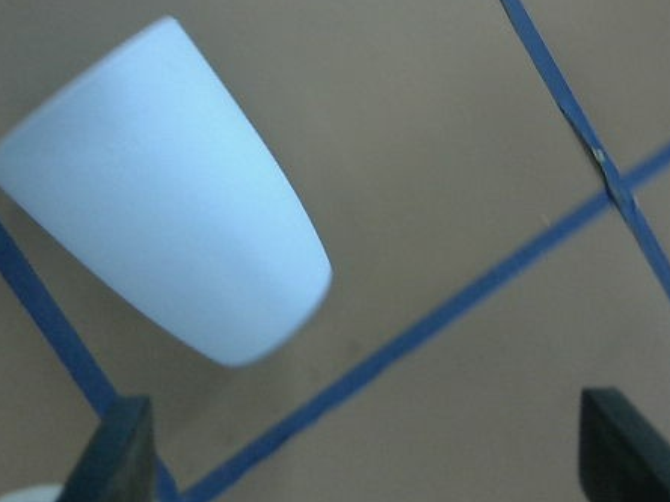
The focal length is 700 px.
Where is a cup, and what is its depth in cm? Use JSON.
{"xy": [141, 165], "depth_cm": 20.6}
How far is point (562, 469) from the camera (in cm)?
31.7
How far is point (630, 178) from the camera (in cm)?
33.5
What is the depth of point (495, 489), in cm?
30.7
